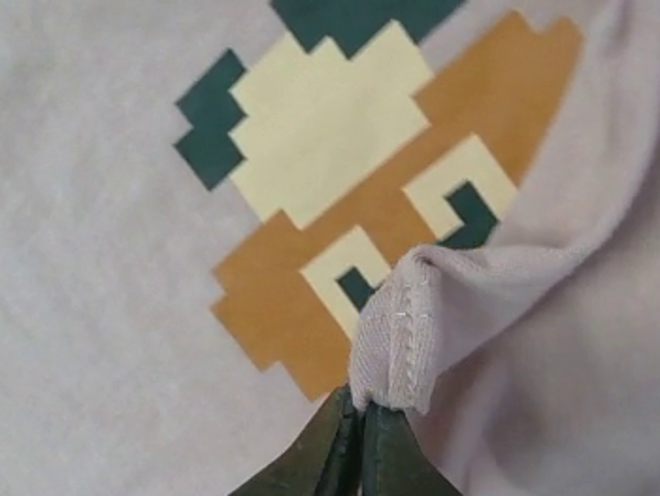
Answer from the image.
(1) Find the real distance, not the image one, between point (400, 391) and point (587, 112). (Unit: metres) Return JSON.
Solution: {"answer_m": 0.065}
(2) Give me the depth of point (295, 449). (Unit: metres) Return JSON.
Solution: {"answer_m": 0.107}
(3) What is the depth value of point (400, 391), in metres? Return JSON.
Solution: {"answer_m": 0.142}
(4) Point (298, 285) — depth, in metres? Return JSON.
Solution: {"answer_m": 0.181}
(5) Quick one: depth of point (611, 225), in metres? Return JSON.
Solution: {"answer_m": 0.141}
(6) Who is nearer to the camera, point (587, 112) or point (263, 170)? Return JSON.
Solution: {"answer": "point (587, 112)"}
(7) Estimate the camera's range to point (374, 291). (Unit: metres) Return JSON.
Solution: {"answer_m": 0.173}
